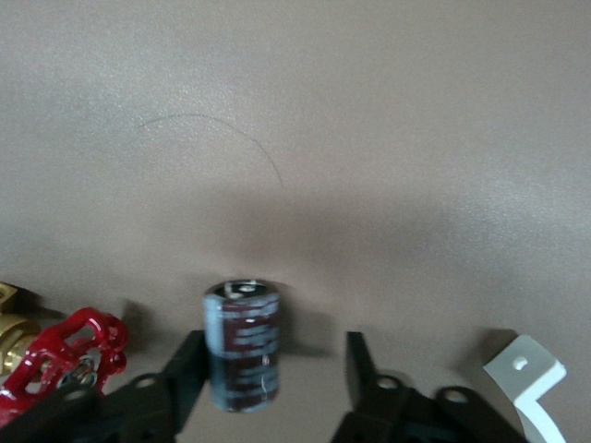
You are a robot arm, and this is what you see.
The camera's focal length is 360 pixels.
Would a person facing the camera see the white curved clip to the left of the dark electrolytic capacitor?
Yes

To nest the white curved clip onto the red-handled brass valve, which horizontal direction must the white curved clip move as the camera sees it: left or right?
Left

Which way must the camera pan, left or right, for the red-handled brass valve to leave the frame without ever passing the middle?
Right

